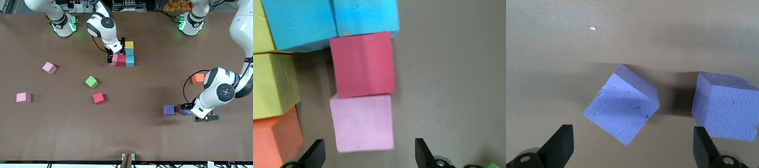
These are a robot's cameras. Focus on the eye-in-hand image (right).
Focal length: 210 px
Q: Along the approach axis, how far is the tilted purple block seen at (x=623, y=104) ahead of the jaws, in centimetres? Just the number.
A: 5.5
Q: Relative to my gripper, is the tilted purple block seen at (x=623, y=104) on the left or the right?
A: left
